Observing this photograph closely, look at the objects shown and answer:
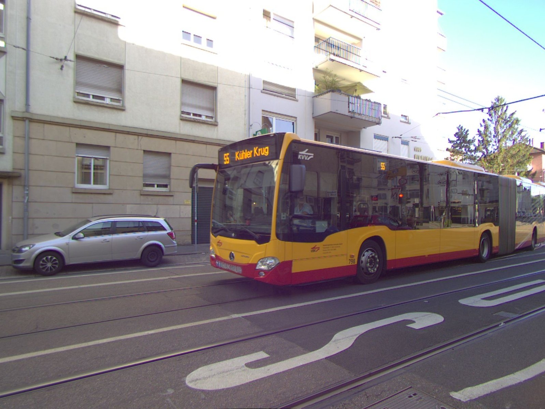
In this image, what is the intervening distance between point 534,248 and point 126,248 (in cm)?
1565

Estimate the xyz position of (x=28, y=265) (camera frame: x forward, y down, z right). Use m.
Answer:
(8.91, 1.60, -6.68)

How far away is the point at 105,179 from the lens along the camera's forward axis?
1312 cm

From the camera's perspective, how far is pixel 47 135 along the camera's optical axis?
11.8m

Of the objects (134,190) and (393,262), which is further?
(134,190)

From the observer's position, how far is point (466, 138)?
59548mm

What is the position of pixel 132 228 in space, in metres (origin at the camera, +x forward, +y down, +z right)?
(9.76, 0.67, -4.16)

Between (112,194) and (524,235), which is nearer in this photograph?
(112,194)

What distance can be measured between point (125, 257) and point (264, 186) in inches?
242

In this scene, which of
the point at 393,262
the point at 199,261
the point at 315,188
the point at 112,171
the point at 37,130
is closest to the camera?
the point at 315,188

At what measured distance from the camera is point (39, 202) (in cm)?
1160

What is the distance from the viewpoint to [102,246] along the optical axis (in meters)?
9.27

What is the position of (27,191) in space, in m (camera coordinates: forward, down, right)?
(11.41, -0.44, -8.60)

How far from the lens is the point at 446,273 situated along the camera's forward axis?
328 inches

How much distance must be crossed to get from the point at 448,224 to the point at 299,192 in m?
5.48

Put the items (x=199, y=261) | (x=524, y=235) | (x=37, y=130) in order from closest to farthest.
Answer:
(x=199, y=261)
(x=37, y=130)
(x=524, y=235)

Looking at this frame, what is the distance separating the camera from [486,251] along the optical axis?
11448mm

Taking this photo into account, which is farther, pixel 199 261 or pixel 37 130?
pixel 37 130

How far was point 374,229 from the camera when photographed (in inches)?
290

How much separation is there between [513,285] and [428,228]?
221cm

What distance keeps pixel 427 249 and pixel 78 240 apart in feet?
30.6

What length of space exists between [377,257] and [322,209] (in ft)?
5.78

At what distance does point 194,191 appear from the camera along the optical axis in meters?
15.4
